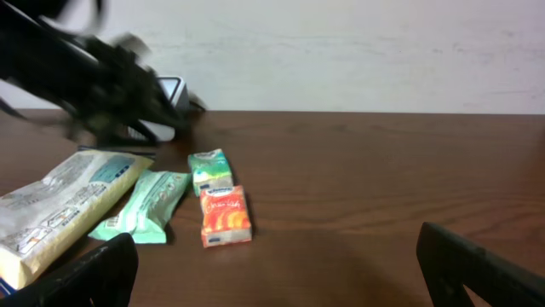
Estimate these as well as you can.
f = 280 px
Q1. the fingertips are the origin. camera axes are x right, y down, z forward. where is the pale green pouch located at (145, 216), in centimeters?
A1. (-13.2, 3.3, 19.7)

Q2. Express the packet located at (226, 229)'s location in a fingertip-centered frame whose axes match the camera (x right, y down, z forward). Units: centimeters.
A2. (-4.5, 4.6, 19.2)

